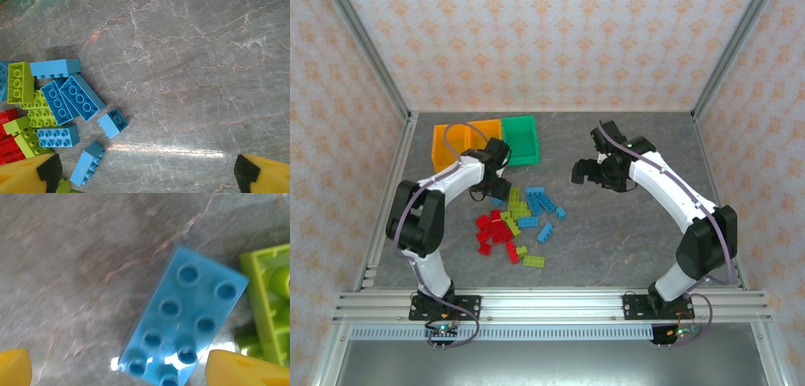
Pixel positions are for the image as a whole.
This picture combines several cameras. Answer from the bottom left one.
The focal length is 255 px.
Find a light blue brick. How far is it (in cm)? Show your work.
Pixel: (185, 317)
Edge pixels: (148, 305), (213, 339)
Span in the image = sqrt((213 - 148)^2 + (339 - 305)^2) = 73 px
True span ≈ 3.0 cm
Depth = focal length * true span / span in the image = 255 * 3.0 / 73 = 10.5 cm
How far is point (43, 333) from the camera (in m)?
0.143
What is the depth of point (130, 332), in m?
0.133
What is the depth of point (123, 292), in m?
0.130
